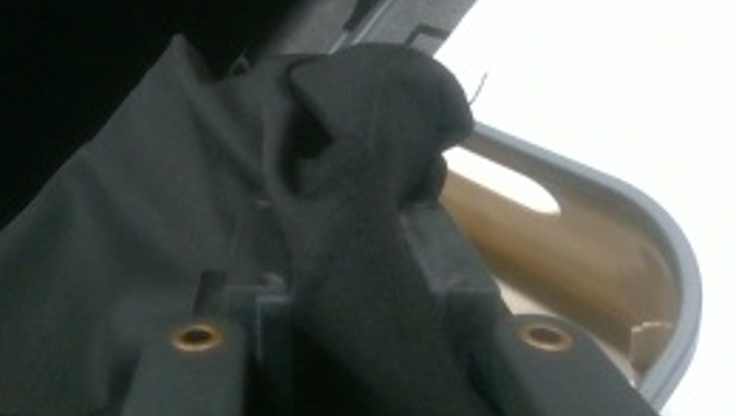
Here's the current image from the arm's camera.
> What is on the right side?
It is a basket or tub with a rounded grey rim and an oval opening in its side.
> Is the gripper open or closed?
Open, around some fabric
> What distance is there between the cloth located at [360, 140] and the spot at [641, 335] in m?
~0.155 meters.
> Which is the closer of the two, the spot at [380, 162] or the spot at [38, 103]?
The spot at [380, 162].
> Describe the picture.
A gripper with two dark fingers is at a bunched-up piece of dark grey fabric, with a grey-rimmed basket on the right against a bright white background.
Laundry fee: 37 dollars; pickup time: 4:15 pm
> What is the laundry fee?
The laundry fee is 37 dollars.
